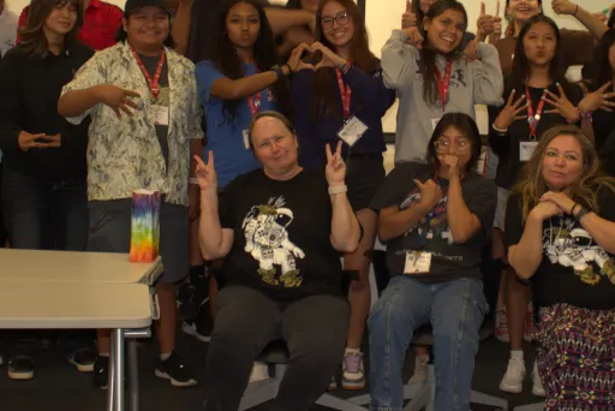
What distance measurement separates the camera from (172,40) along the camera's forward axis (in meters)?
4.89

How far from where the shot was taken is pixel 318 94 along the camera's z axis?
13.7ft

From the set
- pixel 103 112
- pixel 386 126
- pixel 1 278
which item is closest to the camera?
pixel 1 278

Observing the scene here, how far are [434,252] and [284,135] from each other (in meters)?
0.66

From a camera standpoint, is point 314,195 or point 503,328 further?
point 503,328

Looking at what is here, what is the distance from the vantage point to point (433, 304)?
3666 mm

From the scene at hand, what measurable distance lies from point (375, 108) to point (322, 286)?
0.93 m

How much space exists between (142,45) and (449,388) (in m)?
1.67

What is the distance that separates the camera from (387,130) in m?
7.09

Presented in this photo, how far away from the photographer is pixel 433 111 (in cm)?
426

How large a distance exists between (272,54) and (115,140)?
0.68m

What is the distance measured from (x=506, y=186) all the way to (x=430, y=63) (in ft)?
2.04

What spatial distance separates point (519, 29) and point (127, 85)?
1.71 meters

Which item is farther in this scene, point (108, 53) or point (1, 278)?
point (108, 53)

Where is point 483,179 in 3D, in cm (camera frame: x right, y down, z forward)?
(62, -9, 384)

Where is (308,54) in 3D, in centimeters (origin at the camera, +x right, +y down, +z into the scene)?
(0, -58, 421)

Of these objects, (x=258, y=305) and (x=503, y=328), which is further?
(x=503, y=328)

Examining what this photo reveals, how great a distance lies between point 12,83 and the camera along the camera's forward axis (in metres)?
4.11

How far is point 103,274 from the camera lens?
3.29 m

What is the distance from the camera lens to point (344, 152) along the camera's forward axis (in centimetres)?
422

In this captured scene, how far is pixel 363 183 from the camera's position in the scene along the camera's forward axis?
4206 millimetres

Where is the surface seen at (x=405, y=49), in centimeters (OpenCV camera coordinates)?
(39, -61, 428)

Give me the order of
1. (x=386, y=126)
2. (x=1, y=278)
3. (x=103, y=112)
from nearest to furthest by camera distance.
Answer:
(x=1, y=278)
(x=103, y=112)
(x=386, y=126)
